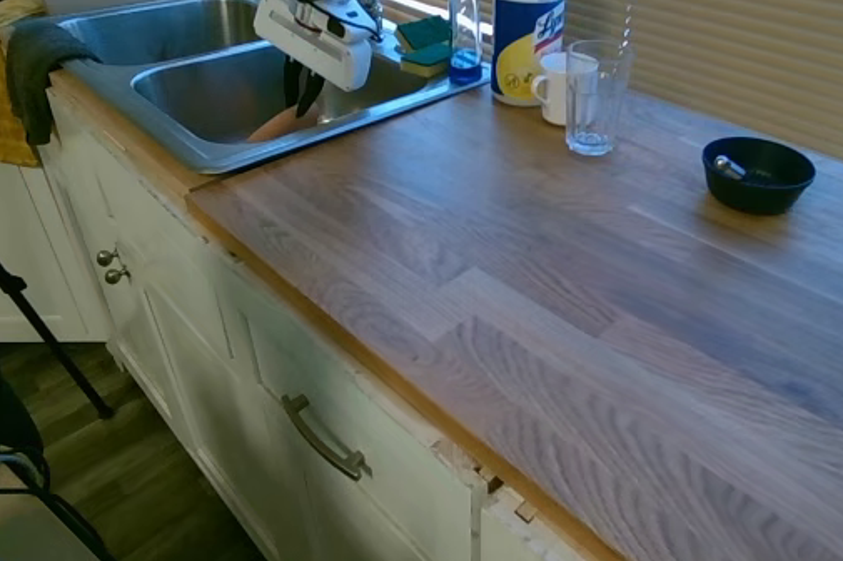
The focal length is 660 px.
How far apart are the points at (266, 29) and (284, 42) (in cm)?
3.9
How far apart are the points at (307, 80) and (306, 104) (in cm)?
4.6
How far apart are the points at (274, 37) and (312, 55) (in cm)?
7.7
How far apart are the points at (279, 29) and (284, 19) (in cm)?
1.9
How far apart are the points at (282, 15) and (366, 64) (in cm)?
14.9
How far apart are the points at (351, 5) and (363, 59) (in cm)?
7.8
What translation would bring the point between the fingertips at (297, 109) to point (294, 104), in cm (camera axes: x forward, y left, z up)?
-0.7, 0.4, 0.7
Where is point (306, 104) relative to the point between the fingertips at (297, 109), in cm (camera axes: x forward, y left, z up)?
-2.0, -1.9, 0.5
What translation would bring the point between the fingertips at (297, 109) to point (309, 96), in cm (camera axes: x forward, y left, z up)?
-3.1, -2.7, 1.7
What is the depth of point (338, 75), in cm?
96.9
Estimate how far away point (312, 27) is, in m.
0.947
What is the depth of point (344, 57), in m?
0.948
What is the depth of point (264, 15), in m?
0.997
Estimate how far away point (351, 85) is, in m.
0.963
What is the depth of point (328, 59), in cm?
96.6
